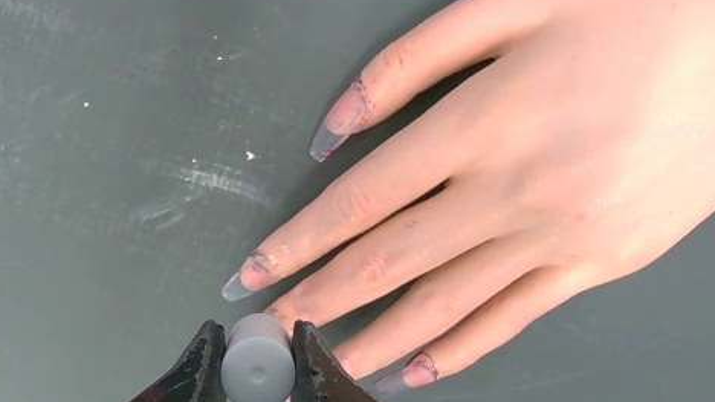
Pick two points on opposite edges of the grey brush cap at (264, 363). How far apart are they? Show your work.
Real size ≈ 1.4 cm
Endpoints: (222, 363), (294, 363)
Size in the image = 294 - 222 = 72 px
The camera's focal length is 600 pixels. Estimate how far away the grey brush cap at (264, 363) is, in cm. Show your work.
Distance from the camera = focal length * real size / size in the image = 600 * 1.4 / 72 = 11.7 cm
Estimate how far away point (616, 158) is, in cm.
14.5
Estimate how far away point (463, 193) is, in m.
0.16
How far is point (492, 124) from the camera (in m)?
0.15
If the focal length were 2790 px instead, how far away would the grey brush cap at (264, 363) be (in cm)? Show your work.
Distance from the camera = focal length * real size / size in the image = 2790 * 1.4 / 72 = 54.2 cm
